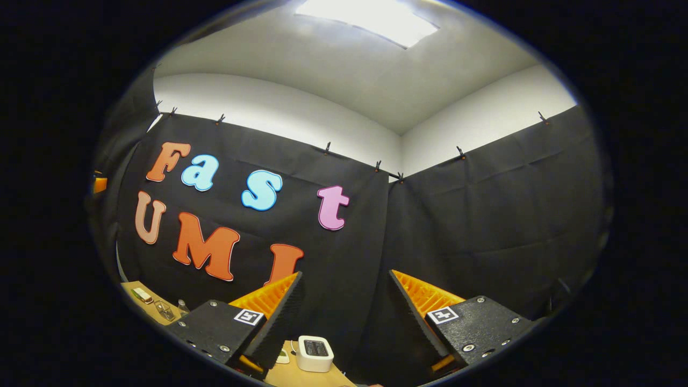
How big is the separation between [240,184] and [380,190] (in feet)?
2.25

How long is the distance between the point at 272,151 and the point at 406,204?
0.72m

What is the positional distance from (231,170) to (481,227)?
1.06m

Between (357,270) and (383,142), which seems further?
(383,142)

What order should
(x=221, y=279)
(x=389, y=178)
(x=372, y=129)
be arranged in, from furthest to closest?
(x=372, y=129)
(x=389, y=178)
(x=221, y=279)

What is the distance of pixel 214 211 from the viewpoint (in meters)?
0.58

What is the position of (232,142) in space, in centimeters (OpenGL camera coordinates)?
(-57.8, 31.9, -69.4)

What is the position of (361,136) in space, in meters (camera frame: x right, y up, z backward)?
(0.142, 0.600, -1.394)

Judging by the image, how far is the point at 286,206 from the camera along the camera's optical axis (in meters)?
0.70

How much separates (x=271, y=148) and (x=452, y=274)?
1009 millimetres

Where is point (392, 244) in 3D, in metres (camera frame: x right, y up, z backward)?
(0.236, -0.266, -0.796)

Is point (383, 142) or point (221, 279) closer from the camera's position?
point (221, 279)

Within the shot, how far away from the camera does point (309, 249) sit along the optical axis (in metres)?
0.70

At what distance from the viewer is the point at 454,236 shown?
543 millimetres

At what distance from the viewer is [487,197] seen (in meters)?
0.47

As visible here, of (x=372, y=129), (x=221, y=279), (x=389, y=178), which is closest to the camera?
(x=221, y=279)

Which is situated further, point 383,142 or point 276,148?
point 383,142

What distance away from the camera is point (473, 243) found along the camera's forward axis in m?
0.46

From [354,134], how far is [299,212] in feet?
3.25

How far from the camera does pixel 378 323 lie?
62.8 cm

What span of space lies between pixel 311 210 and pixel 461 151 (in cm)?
75.3

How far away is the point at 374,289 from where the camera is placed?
2.468ft

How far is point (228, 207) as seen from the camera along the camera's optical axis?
610 mm
